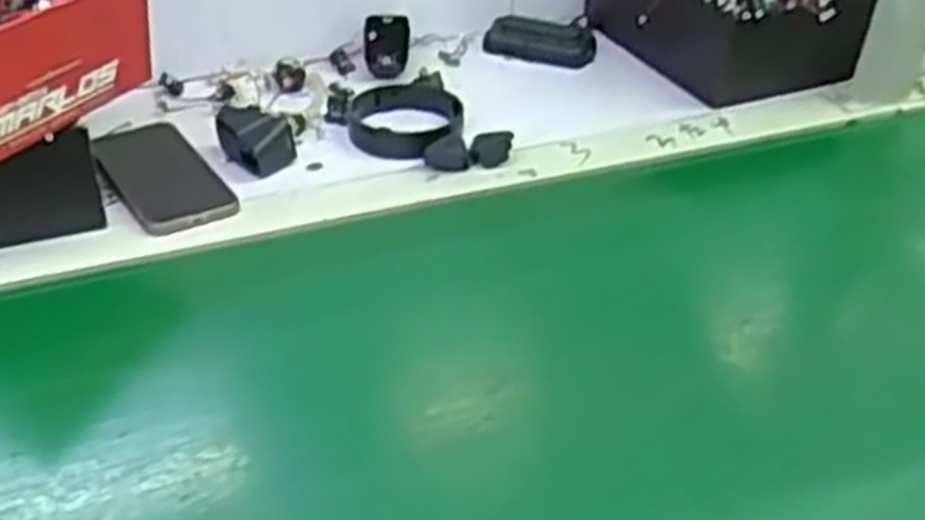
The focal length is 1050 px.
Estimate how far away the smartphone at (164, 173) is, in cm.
83.6
